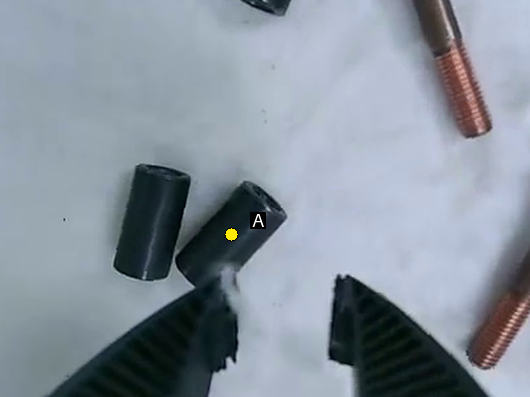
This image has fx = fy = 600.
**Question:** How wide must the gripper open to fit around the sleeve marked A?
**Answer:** 1.7 cm

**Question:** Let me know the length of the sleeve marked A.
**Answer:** 3.7 cm

